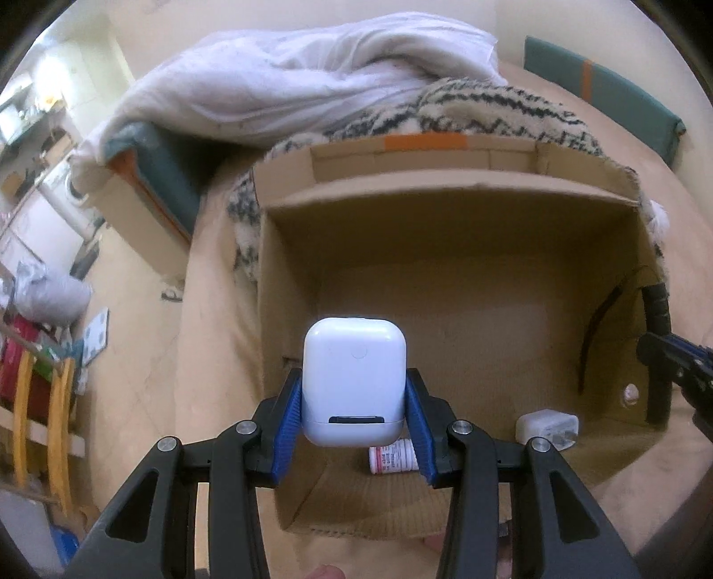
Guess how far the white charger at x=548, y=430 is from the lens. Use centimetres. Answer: Depth: 15.4 cm.
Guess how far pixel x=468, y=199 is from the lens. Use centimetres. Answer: Depth: 14.4 cm.
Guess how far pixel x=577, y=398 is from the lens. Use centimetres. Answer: Depth: 18.7 cm.
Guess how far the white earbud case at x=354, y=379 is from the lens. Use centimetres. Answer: Depth: 10.3 cm.
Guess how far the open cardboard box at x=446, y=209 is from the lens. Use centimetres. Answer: Depth: 15.6 cm.
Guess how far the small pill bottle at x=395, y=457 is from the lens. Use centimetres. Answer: Depth: 18.1 cm.
